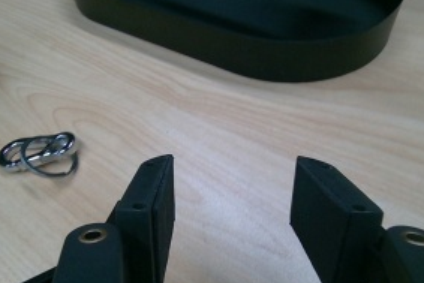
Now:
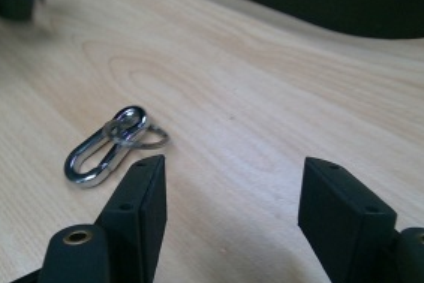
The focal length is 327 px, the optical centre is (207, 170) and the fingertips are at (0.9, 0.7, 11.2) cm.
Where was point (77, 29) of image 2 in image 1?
[24, 82]
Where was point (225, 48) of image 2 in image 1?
[158, 96]
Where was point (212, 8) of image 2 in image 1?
[146, 60]
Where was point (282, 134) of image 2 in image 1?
[207, 168]
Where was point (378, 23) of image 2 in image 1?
[281, 70]
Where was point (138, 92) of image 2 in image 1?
[81, 138]
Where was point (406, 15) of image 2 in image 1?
[301, 64]
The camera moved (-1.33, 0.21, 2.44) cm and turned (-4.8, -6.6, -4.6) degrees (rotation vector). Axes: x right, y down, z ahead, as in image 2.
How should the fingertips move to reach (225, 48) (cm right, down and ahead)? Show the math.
Match in image 1: (158, 96)
Lens distortion: small
Corrected for the turn = (158, 96) rotated by (4.8, 6.6, 4.6) degrees = (203, 65)
Disparity in x = 203 - 225 = -22 px
Pixels from centre = 203 - 207 = -4 px
Depth = (focal length × move right - pixels from centre × move ahead) / disparity = (327 × (-1.33) - (-4) × 2.44) / (-22) = (-434.91 - (-9.76)) / (-22) = -425.15 / (-22) = 19.3 cm
Right of the camera = (x - centre x) × depth / focal length = (225 - 207) × 19.3 / 327 = 1.1 cm
Down from the camera = (y - centre y) × depth / focal length = (48 - 170) × 19.3 / 327 = -7.2 cm
From the fingertips = (right, down, depth) - fingertips = (1.1, -7.2, 19.3) - (0.9, 0.7, 11.2) = (0.2, -7.9, 8.1) cm
Would closing now pinch that exact spot? no
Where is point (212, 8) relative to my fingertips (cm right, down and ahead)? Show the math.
Match in image 1: (146, 60)
Lens distortion: small
Corrected for the turn = (146, 60) rotated by (4.8, 6.6, 4.6) degrees = (193, 27)
Disparity in x = 193 - 212 = -19 px
Pixels from centre = 193 - 207 = -14 px
Depth = (focal length × move right - pixels from centre × move ahead) / disparity = (327 × (-1.33) - (-14) × 2.44) / (-19) = (-434.91 - (-34.16)) / (-19) = -400.75 / (-19) = 21.1 cm
Right of the camera = (x - centre x) × depth / focal length = (212 - 207) × 21.1 / 327 = 0.3 cm
Down from the camera = (y - centre y) × depth / focal length = (8 - 170) × 21.1 / 327 = -10.5 cm
From the fingertips = (right, down, depth) - fingertips = (0.3, -10.5, 21.1) - (0.9, 0.7, 11.2) = (-0.6, -11.2, 9.9) cm
Would closing now pinch that exact spot? no
